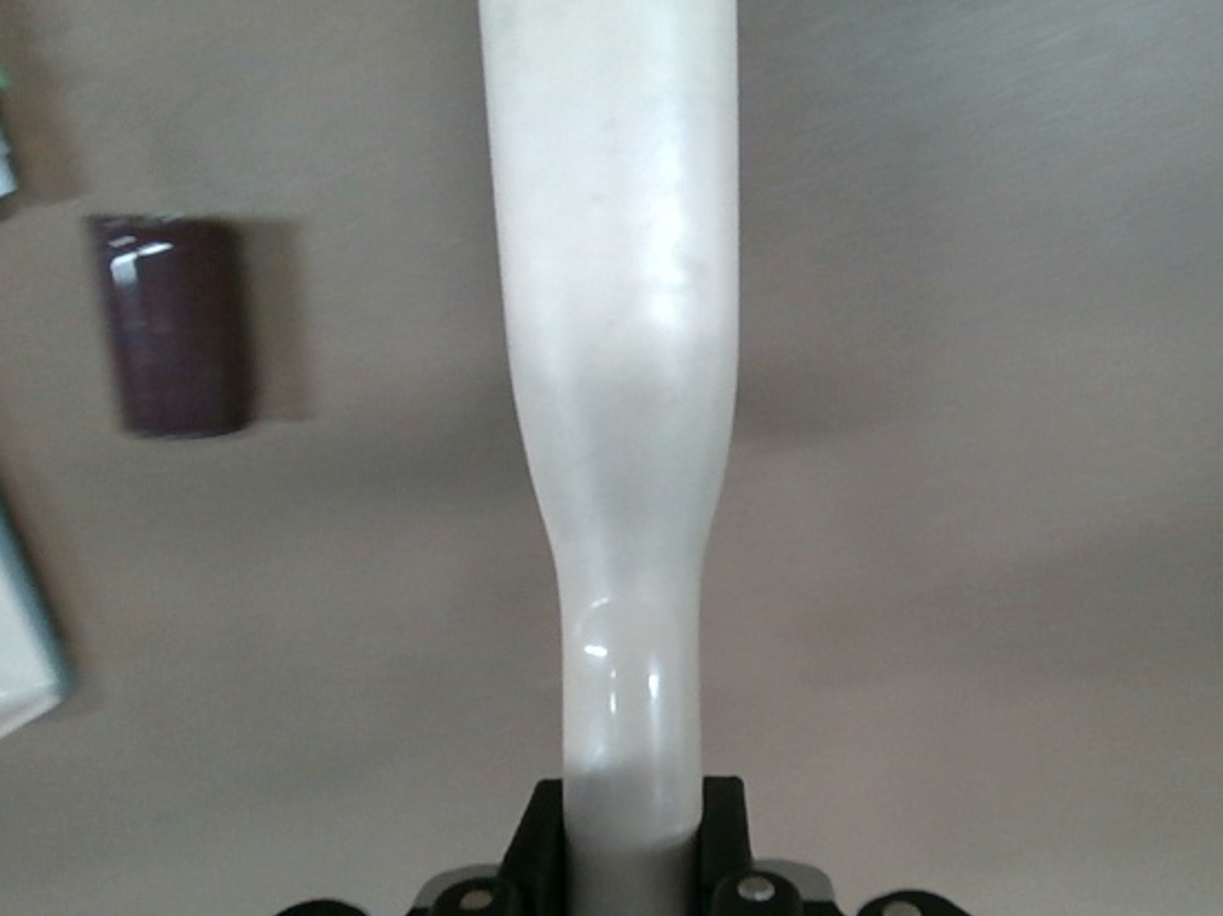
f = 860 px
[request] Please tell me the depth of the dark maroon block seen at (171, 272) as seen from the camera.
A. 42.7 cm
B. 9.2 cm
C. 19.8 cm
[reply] C. 19.8 cm
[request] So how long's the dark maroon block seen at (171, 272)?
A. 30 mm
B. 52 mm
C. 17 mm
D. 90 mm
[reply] B. 52 mm
